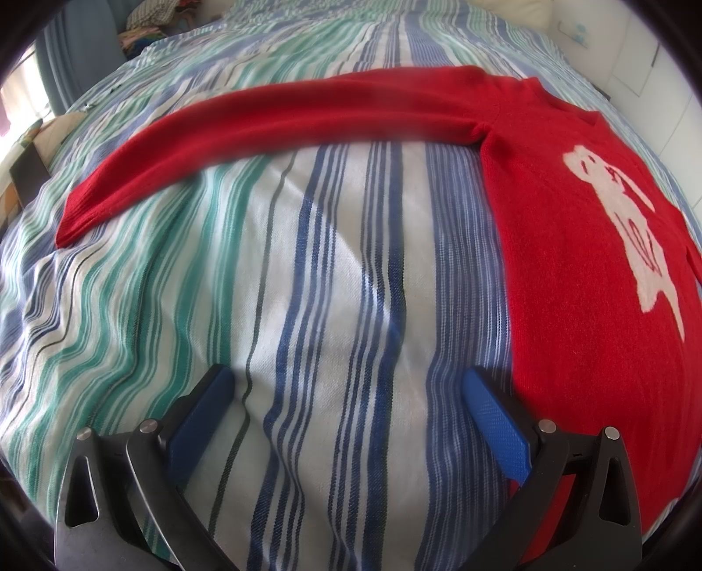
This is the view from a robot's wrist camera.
[request] Now determine: point (265, 349) or point (364, 141), which is farther from the camera?
[reply] point (364, 141)
[request] Now determine: point (158, 420) or point (343, 302), which is farther from the camera?
[reply] point (343, 302)
[request] Now determine: point (574, 328) or point (224, 131), which is farther from the camera?
[reply] point (224, 131)
[request] does the camera sit more than 0.06 metres from point (256, 387)
Write 1 for yes and 0 for no.
[reply] 1
[request] Can you estimate how far point (256, 387) is from point (343, 302)? Report lengths in metres. No need to be exact.
[reply] 0.04 metres
[request] Please estimate how far point (265, 349) lies from point (574, 328). Report lengths in metres. No need to be exact.
[reply] 0.13 metres
